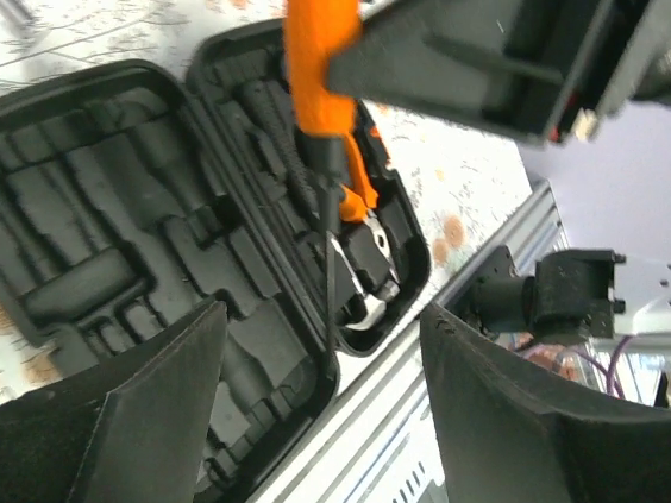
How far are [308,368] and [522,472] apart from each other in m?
0.273

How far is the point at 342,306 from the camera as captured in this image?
35.4cm

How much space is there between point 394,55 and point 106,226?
17.8 cm

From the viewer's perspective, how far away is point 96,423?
0.221 feet

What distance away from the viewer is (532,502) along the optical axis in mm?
69

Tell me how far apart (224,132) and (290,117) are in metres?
0.074

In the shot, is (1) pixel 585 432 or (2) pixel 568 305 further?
(2) pixel 568 305

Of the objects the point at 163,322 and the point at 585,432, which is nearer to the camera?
the point at 585,432

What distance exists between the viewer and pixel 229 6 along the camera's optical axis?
1.150 ft

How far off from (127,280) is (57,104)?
10.0 cm

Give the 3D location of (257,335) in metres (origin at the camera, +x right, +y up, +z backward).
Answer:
(-0.052, -0.056, -0.308)

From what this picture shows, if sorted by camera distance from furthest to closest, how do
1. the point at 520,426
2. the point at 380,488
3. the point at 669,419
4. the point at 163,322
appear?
the point at 380,488 > the point at 163,322 > the point at 520,426 > the point at 669,419

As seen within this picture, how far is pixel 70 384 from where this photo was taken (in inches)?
3.19

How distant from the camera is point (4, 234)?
212 mm

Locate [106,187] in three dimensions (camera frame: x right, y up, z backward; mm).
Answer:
(-124, 35, -247)

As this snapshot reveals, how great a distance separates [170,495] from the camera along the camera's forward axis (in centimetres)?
9.8

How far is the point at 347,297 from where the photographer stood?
1.180ft

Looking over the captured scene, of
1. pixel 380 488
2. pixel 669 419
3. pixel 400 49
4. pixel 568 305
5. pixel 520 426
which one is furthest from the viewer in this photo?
pixel 568 305

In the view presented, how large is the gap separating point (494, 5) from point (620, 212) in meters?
0.676

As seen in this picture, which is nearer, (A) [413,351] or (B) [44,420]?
(B) [44,420]

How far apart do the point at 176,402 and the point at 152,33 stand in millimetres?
283

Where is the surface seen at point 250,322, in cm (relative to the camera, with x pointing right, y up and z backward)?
(-5.6, -4.7, -30.5)

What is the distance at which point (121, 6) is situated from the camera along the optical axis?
29.1cm
